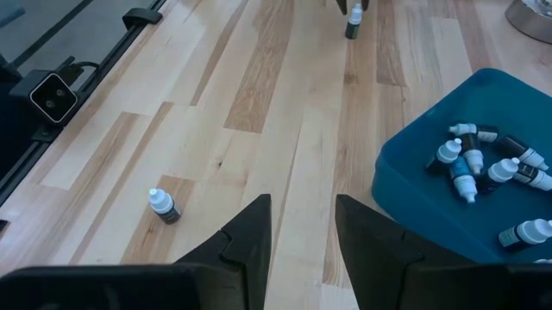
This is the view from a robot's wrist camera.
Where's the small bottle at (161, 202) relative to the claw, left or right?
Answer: left
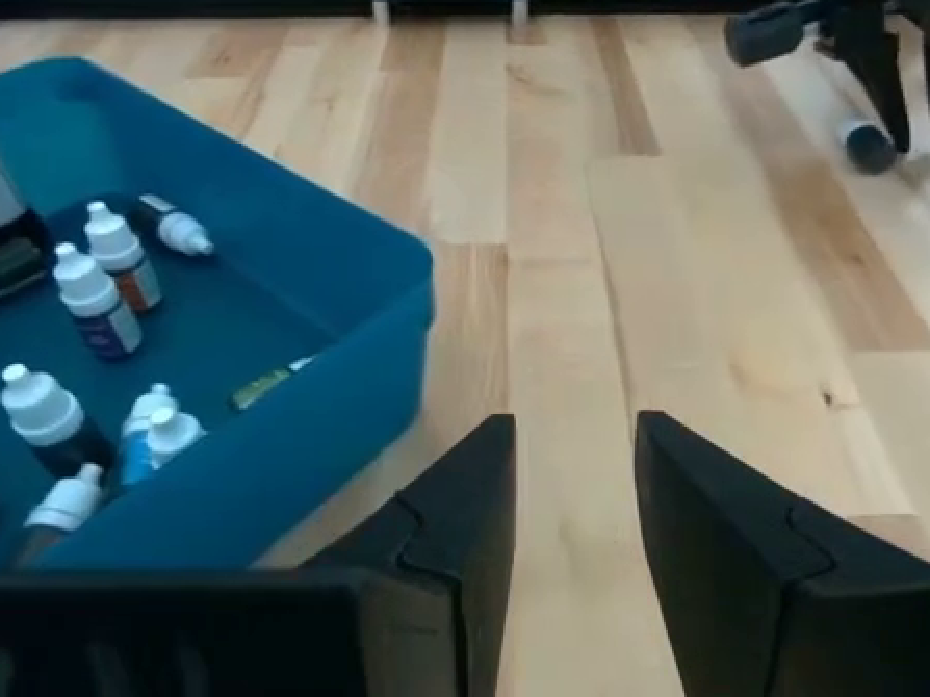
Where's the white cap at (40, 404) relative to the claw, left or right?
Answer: left
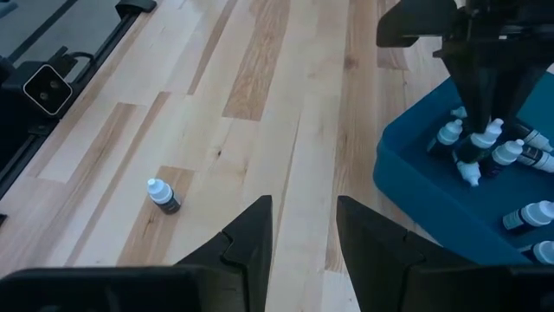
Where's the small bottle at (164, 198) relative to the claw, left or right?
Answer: left
